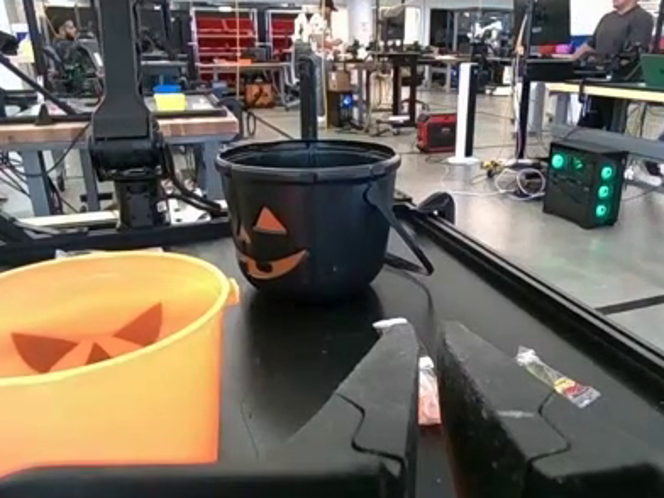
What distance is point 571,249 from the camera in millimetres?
2913

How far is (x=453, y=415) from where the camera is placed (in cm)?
9.4

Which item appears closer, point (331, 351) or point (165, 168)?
point (331, 351)

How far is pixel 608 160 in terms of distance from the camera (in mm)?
3003

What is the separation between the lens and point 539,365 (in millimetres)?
408

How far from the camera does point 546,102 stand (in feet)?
14.16

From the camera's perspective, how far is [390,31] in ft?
16.73

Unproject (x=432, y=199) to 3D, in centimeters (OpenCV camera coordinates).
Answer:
(13.9, -6.8, 75.0)

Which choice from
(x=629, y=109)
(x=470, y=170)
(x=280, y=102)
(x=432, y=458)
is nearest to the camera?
(x=432, y=458)

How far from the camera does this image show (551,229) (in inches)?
126.65

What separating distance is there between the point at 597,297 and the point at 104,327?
2429 mm

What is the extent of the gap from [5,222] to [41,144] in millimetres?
1210

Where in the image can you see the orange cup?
[56, 358]

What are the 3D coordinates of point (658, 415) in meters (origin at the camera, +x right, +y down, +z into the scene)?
(0.217, 0.111, 0.346)

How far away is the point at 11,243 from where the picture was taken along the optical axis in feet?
2.22

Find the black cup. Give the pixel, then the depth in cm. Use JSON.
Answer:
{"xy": [309, 214], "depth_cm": 47.5}

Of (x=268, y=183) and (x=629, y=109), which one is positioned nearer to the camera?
(x=268, y=183)

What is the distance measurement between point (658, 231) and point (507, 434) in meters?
3.60

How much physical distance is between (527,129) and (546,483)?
14.979ft
